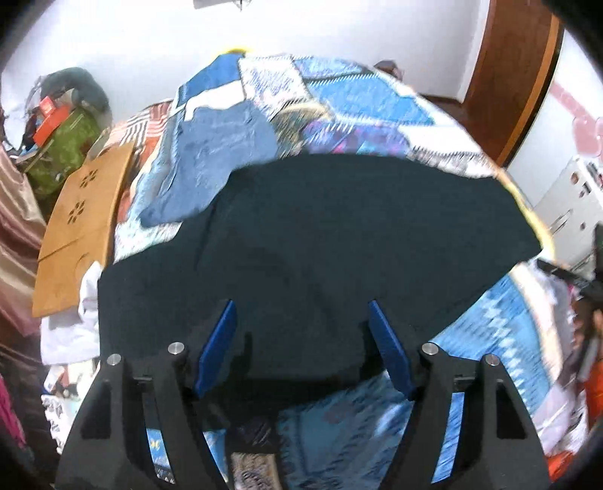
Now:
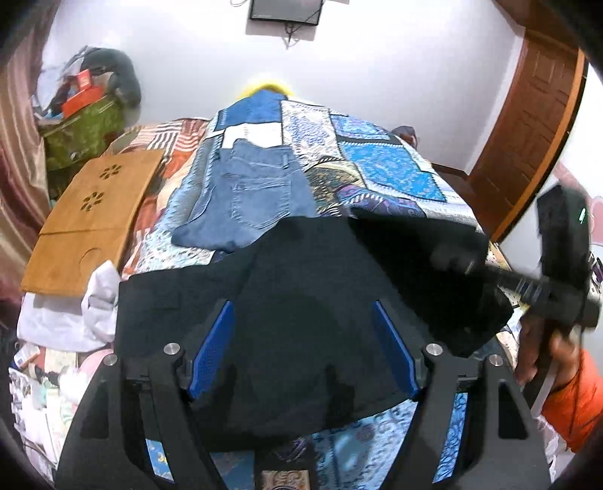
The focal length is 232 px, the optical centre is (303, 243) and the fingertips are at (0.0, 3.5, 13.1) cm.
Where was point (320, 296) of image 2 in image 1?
[284, 251]
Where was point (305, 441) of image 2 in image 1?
[270, 421]
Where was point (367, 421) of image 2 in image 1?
[337, 397]
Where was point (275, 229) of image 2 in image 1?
[229, 185]
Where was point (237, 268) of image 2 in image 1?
[195, 236]
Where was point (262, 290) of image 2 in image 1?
[221, 255]
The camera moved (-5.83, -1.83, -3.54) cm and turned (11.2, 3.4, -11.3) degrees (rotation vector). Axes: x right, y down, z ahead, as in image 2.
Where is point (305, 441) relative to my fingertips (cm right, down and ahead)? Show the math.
Match in image 1: (270, 421)
Lens distortion: too large to triangulate
Depth by eye: about 13.4 cm
Right of the camera: about 0.2 cm
Down from the camera: about 15.7 cm
From the fingertips = (right, down, depth) - fingertips = (0.2, 15.7, 13.4) - (0.0, 3.5, 13.1) = (0.2, 12.2, 0.3) cm
Between the fingers? no
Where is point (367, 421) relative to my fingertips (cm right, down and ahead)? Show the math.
Match in image 1: (337, 397)
Lens distortion: too large to triangulate
Depth by eye: about 14.2 cm
Right of the camera: about 5.2 cm
Down from the camera: about 14.4 cm
From the fingertips = (right, down, depth) - fingertips = (5.2, 14.4, 14.2) - (0.0, 3.5, 13.1) = (5.2, 10.9, 1.1) cm
Between the fingers? no
